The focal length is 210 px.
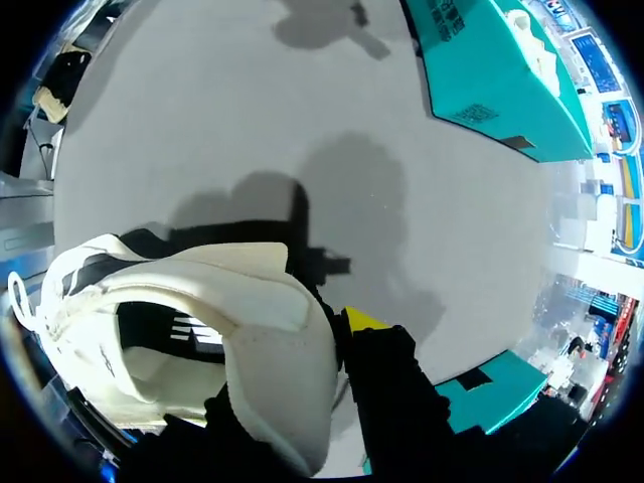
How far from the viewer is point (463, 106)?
0.153 m

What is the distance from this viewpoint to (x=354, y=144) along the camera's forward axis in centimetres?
19.1

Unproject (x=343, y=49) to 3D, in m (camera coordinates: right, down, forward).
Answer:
(0.019, -0.205, 0.175)

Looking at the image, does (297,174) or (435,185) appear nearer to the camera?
(297,174)

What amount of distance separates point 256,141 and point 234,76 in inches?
3.32

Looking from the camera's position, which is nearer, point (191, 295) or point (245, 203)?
point (191, 295)

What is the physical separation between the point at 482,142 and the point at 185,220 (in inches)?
14.36

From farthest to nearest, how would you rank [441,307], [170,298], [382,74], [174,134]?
1. [441,307]
2. [382,74]
3. [174,134]
4. [170,298]

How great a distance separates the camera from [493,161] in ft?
0.712

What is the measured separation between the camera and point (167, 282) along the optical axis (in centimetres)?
6.6

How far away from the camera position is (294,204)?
0.190 meters

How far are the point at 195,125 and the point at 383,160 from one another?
19.3 centimetres

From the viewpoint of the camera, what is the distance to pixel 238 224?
186 millimetres

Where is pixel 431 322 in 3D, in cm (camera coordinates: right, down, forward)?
(13.2, 11.5, 23.0)

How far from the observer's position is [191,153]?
169mm

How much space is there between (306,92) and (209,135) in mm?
103

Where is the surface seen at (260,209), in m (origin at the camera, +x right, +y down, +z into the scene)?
(-0.060, -0.020, 0.187)

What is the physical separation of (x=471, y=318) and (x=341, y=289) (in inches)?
8.42

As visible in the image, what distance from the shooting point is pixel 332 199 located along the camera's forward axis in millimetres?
194

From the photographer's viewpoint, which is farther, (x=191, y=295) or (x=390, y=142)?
(x=390, y=142)

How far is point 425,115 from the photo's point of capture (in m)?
0.196

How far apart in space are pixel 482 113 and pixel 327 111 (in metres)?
0.165

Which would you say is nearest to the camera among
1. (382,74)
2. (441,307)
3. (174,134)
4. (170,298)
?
(170,298)
